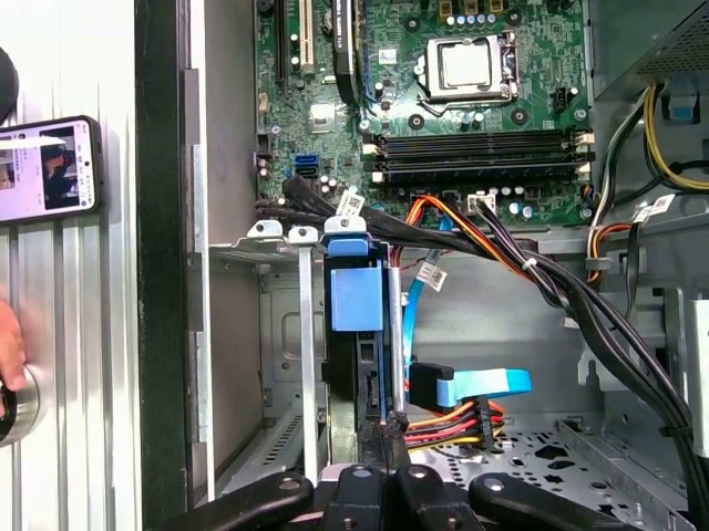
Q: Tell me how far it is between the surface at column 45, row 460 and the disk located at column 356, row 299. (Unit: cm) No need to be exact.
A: 34 cm.
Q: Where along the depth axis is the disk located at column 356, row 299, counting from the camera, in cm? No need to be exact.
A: 18 cm.
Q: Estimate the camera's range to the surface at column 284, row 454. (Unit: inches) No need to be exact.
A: 10 in.
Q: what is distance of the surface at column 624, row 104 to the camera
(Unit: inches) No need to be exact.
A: 13 in.
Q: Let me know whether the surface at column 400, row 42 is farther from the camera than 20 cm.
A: Yes.
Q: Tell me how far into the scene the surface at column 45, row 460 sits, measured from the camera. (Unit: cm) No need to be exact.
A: 35 cm.
